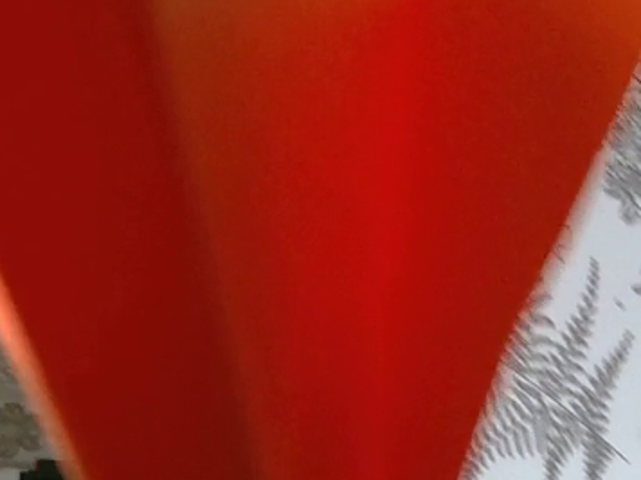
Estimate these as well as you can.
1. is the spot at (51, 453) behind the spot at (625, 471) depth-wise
yes
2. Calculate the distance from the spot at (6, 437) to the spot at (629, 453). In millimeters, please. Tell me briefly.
687 mm
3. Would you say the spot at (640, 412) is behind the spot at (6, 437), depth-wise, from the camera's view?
no
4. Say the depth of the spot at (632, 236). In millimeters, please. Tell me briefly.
Roughly 215 mm.
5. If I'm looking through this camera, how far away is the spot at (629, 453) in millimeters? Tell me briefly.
I'd estimate 203 mm.
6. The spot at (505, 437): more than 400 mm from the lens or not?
no
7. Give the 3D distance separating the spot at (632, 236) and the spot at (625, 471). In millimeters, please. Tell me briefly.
Looks like 70 mm.
